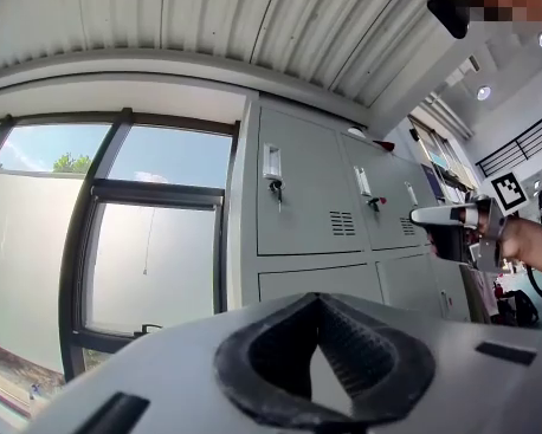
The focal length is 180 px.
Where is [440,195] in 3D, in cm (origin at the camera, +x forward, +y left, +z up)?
(149.0, -196.5, 24.6)

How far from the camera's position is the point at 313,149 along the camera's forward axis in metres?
0.47

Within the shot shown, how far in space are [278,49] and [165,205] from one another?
53.50 inches

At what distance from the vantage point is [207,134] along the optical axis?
4.545 ft

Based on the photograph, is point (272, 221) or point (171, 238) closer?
point (272, 221)

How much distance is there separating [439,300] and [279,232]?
587mm

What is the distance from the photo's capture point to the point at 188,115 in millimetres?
1309

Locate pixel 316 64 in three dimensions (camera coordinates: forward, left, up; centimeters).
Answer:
(114.5, -30.5, 124.6)

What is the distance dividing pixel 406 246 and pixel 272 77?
1446mm

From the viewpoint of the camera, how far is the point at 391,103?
1.19 meters

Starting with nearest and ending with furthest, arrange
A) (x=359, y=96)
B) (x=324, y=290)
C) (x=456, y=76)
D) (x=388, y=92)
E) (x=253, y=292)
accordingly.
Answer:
(x=253, y=292) → (x=324, y=290) → (x=388, y=92) → (x=359, y=96) → (x=456, y=76)

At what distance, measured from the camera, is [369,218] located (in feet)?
1.44

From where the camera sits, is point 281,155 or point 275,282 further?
point 281,155

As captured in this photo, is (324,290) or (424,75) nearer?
(324,290)

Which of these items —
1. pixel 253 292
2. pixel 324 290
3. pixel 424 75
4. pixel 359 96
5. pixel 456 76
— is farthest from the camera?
pixel 456 76

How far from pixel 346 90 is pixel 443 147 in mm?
4625

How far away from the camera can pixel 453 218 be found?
0.18m

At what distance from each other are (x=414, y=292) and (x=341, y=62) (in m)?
1.68

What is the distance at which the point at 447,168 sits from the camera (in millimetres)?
2787

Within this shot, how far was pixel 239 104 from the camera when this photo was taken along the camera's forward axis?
1234 mm

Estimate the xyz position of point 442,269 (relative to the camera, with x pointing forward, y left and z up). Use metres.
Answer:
(0.458, -0.618, -0.207)

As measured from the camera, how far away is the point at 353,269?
0.36 meters

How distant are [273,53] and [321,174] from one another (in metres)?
1.33
